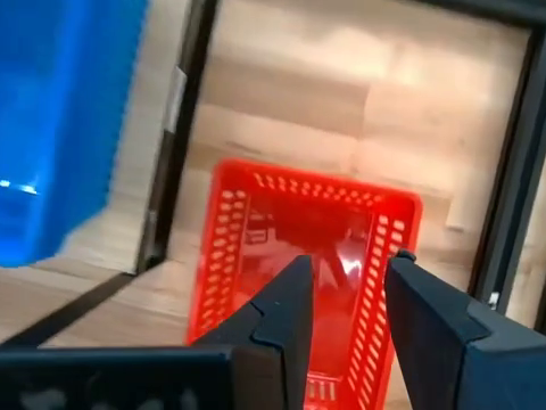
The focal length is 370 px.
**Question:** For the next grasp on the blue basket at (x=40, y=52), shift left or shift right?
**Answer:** Going by the photo, left.

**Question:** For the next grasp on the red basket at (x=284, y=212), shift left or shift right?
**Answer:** Going by the photo, left.

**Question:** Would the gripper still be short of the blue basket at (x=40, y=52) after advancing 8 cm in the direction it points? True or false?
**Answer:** True.

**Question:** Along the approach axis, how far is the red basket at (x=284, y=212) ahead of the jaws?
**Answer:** 145 mm ahead.

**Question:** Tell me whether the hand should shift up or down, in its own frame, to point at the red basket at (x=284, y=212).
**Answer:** To aim directly at the red basket at (x=284, y=212), the end effector must shift, in its own frame, down.

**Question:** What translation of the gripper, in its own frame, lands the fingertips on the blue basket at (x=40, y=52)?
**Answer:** It's 169 mm to the left, 65 mm up and 131 mm forward in the gripper's frame.

